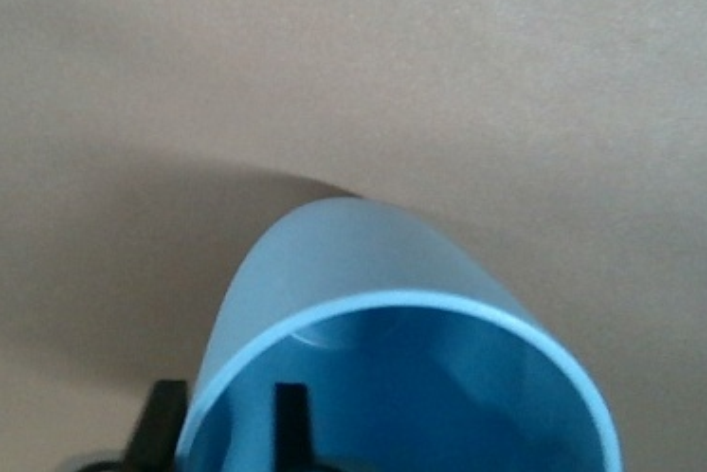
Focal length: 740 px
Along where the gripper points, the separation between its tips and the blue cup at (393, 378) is 44 mm.
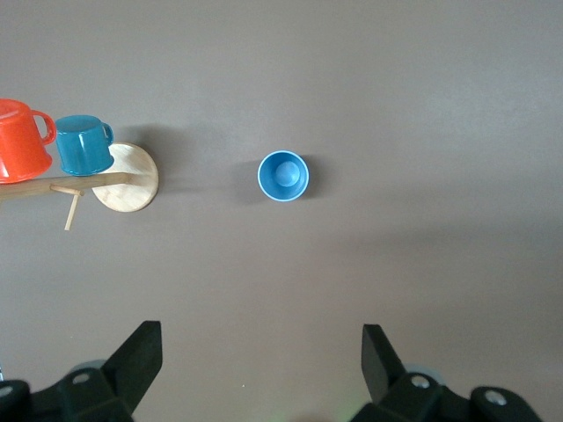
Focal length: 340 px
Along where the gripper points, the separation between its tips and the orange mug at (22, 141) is 219 mm.
